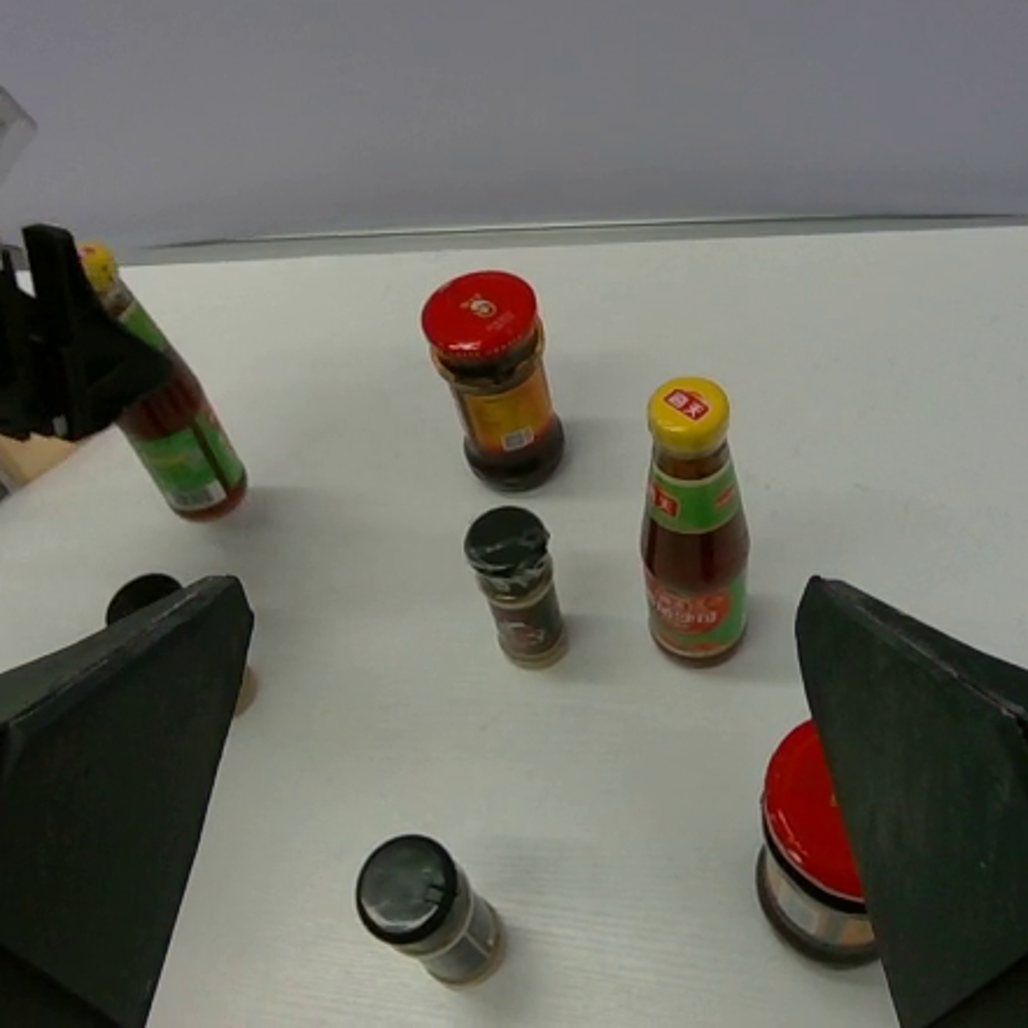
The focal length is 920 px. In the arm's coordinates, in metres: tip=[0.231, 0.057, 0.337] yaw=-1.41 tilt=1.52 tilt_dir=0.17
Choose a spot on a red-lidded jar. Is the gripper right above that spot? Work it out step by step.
Red-lidded jar: at (817, 840)
Where the gripper would land: (650, 970)
Gap right in the picture ~ 0.066 m
Gap up in the picture ~ 0.017 m
Picture right, in the arm's axes = (cos(yaw), sin(yaw)) = (cos(-1.41), sin(-1.41)) = (0.160, -0.987)
Picture up, in the arm's axes = (-sin(yaw), cos(yaw)) = (0.987, 0.160)
Move = gap right * picture right + gap up * picture up = 0.066 * (0.160, -0.987) + 0.017 * (0.987, 0.160) = (0.027, -0.062) m
New position = tip + move = (0.231, 0.057) + (0.027, -0.062) = (0.258, -0.005) m
Length of the move = sqrt(0.027**2 + (-0.062)**2) = 0.068 m
Lined up (within 0.02 m)? 0.068 >= 0.02, so no
